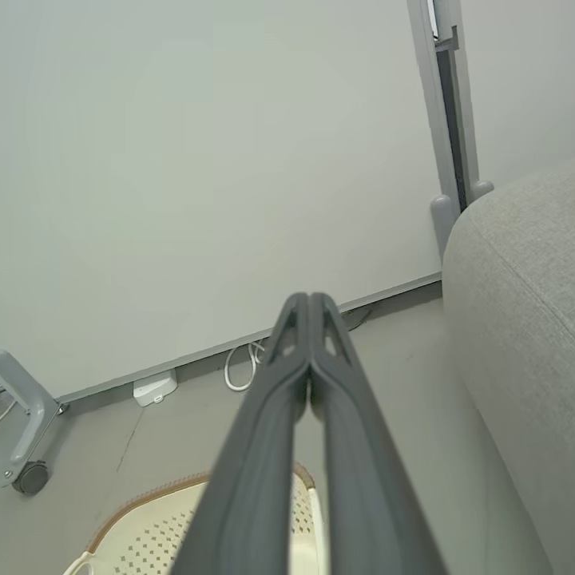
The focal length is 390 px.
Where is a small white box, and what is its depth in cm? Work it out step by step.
Pixel: (157, 386)
Edges: (133, 395), (176, 382)
Apparent size = sqrt((176 - 133)**2 + (395 - 382)**2) = 45 px
True size ~ 9.8 cm
Distance = focal length * true size / apparent size = 390 * 9.8 / 45 = 84.9 cm
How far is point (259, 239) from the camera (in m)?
0.723
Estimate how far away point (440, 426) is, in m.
0.609
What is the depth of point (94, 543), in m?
0.455
